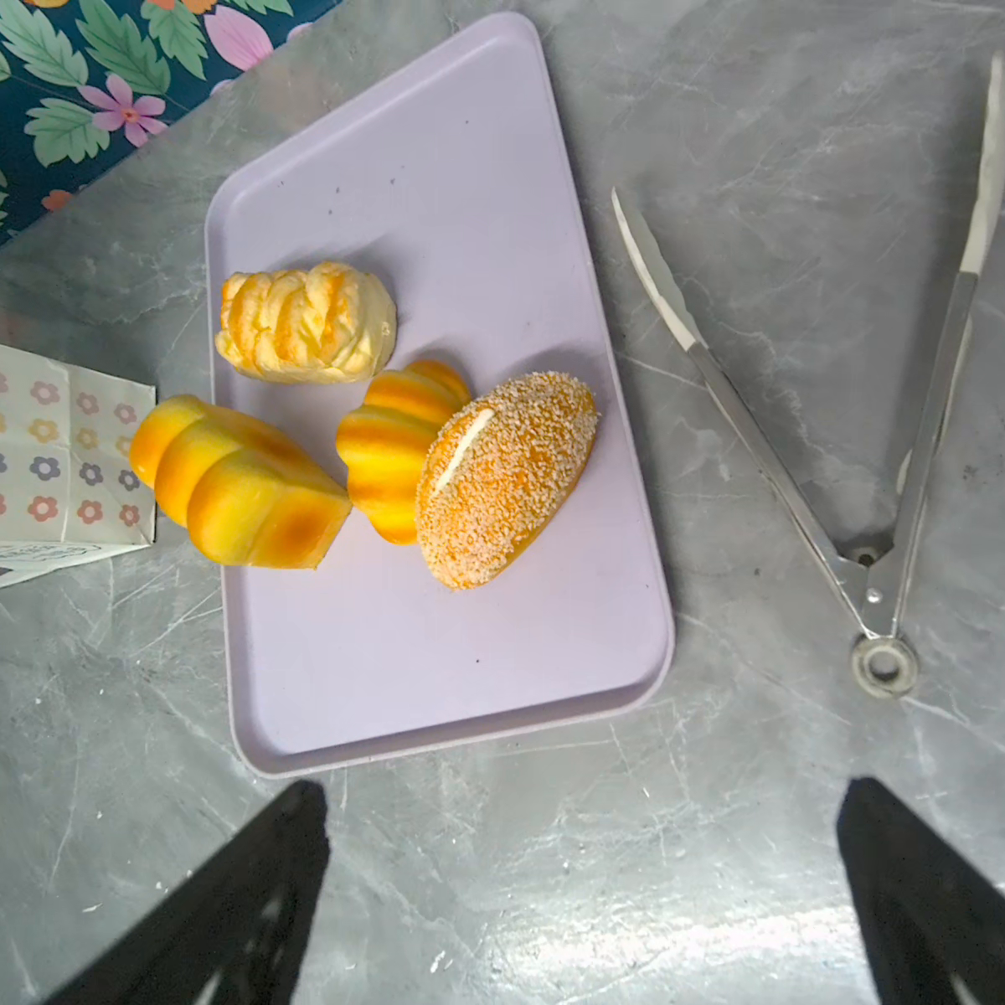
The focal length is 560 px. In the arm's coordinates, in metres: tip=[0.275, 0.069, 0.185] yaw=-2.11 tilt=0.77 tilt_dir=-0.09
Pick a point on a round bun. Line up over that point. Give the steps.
Round bun: at (506, 458)
Where the gripper would land: (723, 687)
Offset right in the picture ≈ -0.078 m
Offset up in the picture ≈ 0.092 m
Picture right, in the arm's axes = (cos(yaw), sin(yaw)) = (cos(-2.11), sin(-2.11)) = (-0.513, -0.858)
Picture up, in the arm's axes = (-sin(yaw), cos(yaw)) = (0.858, -0.513)
Move = offset right × picture right + offset up × picture up = -0.078 × (-0.513, -0.858) + 0.092 × (0.858, -0.513) = (0.119, 0.020) m
Target = tip + move = (0.275, 0.069) + (0.119, 0.020) = (0.394, 0.089) m
Distance to move = √(0.119² + 0.020²) = 0.121 m
Already lined up (within 0.02 m)? 0.121 ≥ 0.02, so no
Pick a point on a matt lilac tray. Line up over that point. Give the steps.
Matt lilac tray: at (422, 186)
Where the gripper would land: (723, 687)
Offset right in the picture ≈ -0.167 m
Offset up in the picture ≈ 0.275 m
Picture right, in the arm's axes = (cos(yaw), sin(yaw)) = (cos(-2.11), sin(-2.11)) = (-0.513, -0.858)
Picture up, in the arm's axes = (-sin(yaw), cos(yaw)) = (0.858, -0.513)
Move = offset right × picture right + offset up × picture up = -0.167 × (-0.513, -0.858) + 0.275 × (0.858, -0.513) = (0.322, 0.002) m
Target = tip + move = (0.275, 0.069) + (0.322, 0.002) = (0.597, 0.071) m
Distance to move = √(0.322² + 0.002²) = 0.322 m
Already lined up (within 0.02 m)? 0.322 ≥ 0.02, so no
